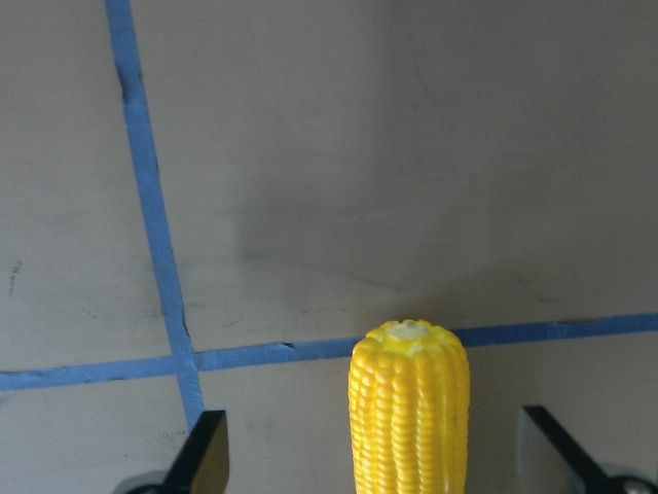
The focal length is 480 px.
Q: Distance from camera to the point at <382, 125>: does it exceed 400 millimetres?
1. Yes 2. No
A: 2
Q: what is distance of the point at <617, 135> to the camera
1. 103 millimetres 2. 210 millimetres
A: 2
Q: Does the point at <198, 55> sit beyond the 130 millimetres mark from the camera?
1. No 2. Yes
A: 2
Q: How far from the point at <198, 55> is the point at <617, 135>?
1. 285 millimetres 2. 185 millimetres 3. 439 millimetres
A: 2
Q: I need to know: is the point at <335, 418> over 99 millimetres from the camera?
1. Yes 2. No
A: 1
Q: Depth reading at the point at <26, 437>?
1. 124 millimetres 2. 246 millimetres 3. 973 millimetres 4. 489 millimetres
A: 2
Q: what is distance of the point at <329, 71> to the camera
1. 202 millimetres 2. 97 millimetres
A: 1
